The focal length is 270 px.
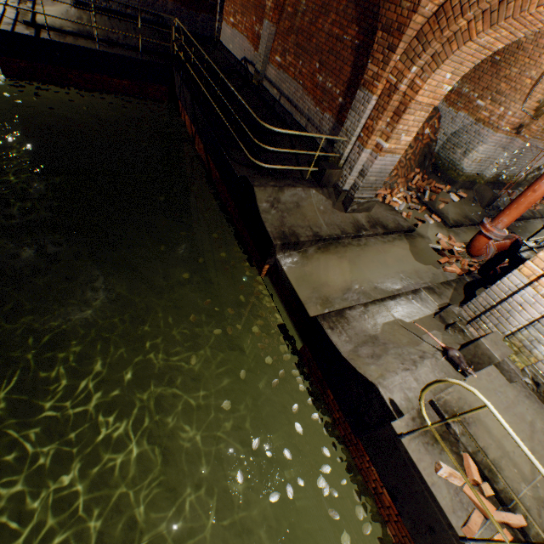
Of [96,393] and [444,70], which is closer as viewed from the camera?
[444,70]

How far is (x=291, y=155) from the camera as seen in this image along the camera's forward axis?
7.20m

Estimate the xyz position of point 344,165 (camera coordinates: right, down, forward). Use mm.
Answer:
(1686, -2474, 6309)

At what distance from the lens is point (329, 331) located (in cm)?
418

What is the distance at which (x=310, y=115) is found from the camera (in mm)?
7230

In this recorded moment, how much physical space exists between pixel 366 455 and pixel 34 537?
22.3 feet

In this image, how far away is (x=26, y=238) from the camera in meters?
9.48

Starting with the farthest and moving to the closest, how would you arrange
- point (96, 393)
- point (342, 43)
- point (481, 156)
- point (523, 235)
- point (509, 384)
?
1. point (523, 235)
2. point (481, 156)
3. point (96, 393)
4. point (342, 43)
5. point (509, 384)

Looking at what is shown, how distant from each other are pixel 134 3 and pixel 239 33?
387 cm

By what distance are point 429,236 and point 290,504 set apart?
742 cm

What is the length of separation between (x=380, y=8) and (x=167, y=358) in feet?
30.6

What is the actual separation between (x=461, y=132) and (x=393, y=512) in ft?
33.7

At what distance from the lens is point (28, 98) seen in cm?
892

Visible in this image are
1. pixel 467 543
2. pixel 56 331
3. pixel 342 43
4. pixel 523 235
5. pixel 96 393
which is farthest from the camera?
pixel 523 235

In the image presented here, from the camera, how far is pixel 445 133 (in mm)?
9148

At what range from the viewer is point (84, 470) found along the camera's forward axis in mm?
6242

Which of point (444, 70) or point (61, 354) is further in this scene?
point (61, 354)

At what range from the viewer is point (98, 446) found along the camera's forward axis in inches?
259

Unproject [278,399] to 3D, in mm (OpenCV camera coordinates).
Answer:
(144, 2869, 6141)

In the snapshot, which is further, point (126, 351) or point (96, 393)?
point (126, 351)

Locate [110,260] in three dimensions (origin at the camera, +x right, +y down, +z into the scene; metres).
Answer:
(-5.90, -0.42, 9.91)

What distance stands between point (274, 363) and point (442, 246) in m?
5.23

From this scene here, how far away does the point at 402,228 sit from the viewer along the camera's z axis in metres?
7.07
